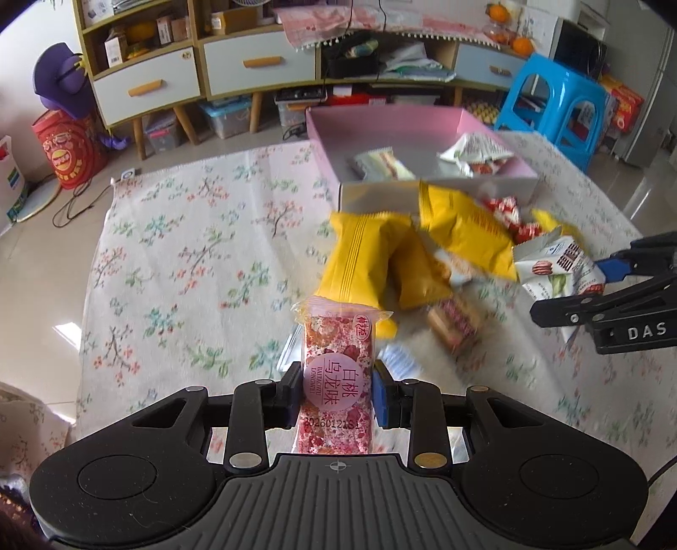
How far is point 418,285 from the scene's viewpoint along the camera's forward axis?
24.7cm

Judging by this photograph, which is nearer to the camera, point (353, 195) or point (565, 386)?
point (565, 386)

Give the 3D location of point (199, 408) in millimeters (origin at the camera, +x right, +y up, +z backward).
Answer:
(-41, -34, -82)

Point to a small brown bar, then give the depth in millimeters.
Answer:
(455, 324), 223 millimeters

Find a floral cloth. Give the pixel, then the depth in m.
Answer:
(178, 262), 0.276 m

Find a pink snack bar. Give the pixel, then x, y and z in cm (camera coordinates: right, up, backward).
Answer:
(337,372), at (-0.1, -3.5, -13.4)

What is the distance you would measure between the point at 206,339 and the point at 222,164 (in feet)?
0.816

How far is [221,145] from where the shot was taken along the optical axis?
3.247 ft

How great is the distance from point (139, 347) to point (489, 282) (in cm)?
31.2

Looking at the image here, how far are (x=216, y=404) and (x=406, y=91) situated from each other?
127.3cm

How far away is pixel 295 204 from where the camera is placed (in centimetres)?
32.5

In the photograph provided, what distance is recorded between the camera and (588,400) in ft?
0.645

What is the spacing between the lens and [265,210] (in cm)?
31.6

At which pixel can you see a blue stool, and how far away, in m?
[554,100], 0.768 m

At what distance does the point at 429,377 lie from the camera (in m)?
0.196

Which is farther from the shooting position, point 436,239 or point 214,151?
point 214,151

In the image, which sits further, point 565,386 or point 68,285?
point 68,285

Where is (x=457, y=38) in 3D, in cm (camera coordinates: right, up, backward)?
(44.0, 94.7, -83.1)

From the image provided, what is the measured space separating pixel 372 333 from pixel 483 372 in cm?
13.1

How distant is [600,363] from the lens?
21.7 cm

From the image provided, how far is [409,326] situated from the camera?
24.0 cm
